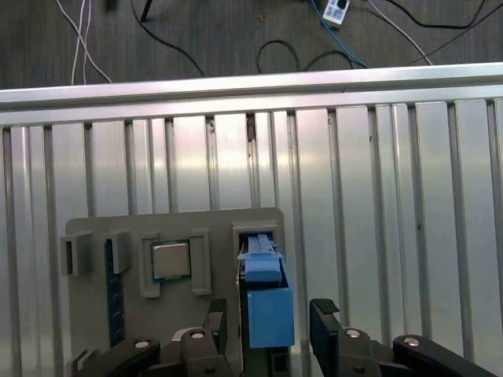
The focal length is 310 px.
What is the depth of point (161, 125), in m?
0.31
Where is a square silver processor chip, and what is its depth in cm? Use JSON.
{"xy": [170, 257], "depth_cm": 28.4}
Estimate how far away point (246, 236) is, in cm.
26.2
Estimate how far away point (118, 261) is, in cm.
27.2
